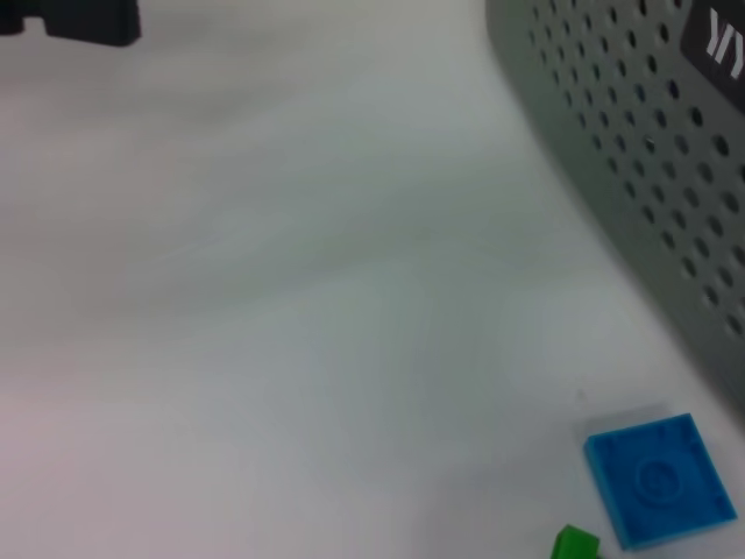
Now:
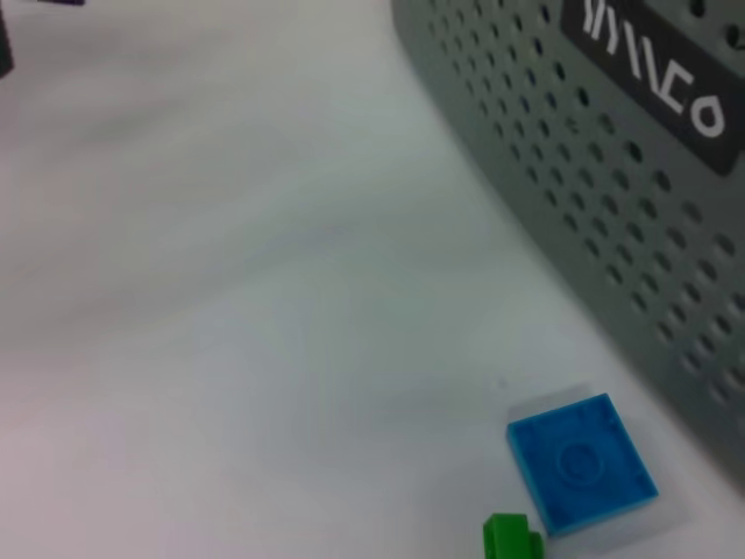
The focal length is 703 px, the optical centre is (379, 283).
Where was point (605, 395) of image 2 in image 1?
[688, 415]
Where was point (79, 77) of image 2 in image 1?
[175, 65]
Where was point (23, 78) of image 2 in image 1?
[121, 62]
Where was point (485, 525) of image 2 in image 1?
[557, 538]
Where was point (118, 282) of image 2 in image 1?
[207, 267]
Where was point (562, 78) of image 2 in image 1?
[676, 97]
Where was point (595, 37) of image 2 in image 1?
[718, 61]
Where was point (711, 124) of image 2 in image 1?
out of view
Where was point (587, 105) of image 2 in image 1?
[700, 125]
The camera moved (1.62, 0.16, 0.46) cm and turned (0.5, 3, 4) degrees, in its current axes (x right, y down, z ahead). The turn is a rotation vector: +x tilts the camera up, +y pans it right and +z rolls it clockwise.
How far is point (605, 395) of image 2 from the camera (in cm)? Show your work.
Same point in image 1: (688, 415)
Lens distortion: small
With the camera's turn undone = (688, 415) rotated by (-0.5, -3, -4) degrees = (654, 398)
Shift in x = 654 - 605 = 49 px
Pixels from centre = 654 - 379 = 275 px
Depth = (focal length * move right - pixels from centre * move ahead) / shift = (703 * 1.62 - 275 * 0.46) / 49 = (1138.86 - 126.5) / 49 = 1012.36 / 49 = 20.7 cm
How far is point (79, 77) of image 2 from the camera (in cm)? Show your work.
Same point in image 1: (175, 65)
Lens distortion: small
With the camera's turn undone = (175, 65) rotated by (-0.5, -3, -4) degrees = (120, 84)
Shift in x = 120 - 79 = 41 px
Pixels from centre = 120 - 379 = -259 px
Depth = (focal length * move right - pixels from centre * move ahead) / shift = (703 * 1.62 - (-259) * 0.46) / 41 = (1138.86 - (-119.14)) / 41 = 1258 / 41 = 30.7 cm
